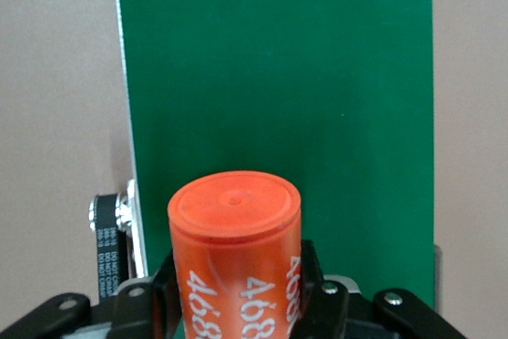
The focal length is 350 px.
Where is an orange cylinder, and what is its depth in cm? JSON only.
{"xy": [234, 220], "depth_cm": 11.5}
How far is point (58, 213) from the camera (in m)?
0.213
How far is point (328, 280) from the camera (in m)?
0.119
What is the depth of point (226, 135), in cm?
16.0
